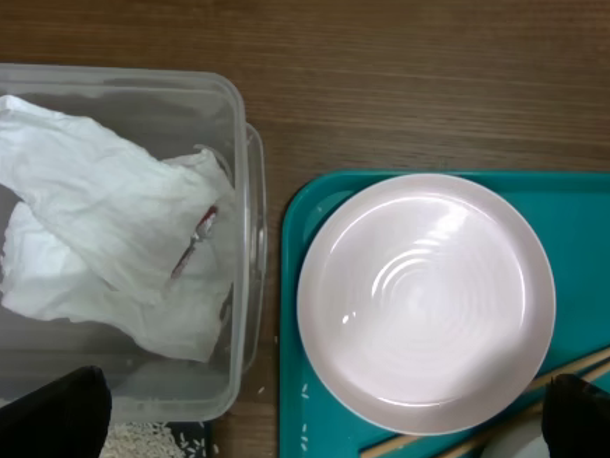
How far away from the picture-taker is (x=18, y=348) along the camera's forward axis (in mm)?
344

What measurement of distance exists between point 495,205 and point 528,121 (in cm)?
7.9

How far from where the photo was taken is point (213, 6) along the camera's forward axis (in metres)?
0.35

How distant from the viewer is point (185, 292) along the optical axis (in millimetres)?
325

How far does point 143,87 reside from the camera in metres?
0.25

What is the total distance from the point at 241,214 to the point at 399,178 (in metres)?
0.13

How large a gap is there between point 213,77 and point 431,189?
173 mm

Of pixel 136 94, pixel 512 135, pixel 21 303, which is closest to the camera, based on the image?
pixel 136 94

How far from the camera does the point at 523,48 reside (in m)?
0.35

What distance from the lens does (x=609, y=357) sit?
337 mm

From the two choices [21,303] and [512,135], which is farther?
[512,135]

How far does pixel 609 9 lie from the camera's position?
13.70 inches

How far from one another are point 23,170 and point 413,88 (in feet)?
0.90

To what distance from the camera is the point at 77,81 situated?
9.94 inches

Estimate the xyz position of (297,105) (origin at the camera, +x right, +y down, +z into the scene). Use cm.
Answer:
(-0.5, -9.4, 34.8)

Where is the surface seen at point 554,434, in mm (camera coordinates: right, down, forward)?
(51, 42, 89)

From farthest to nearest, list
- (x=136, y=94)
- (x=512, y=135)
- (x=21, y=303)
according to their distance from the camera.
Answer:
(x=512, y=135) > (x=21, y=303) > (x=136, y=94)

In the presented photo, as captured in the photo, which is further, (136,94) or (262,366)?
(262,366)

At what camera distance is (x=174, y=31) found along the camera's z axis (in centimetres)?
35.1

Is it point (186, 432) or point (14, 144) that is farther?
point (186, 432)

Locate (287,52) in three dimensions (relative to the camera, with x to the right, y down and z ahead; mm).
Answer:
(-13, -135, 350)

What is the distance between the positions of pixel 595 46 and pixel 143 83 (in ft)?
1.11

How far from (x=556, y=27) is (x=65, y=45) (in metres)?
0.38
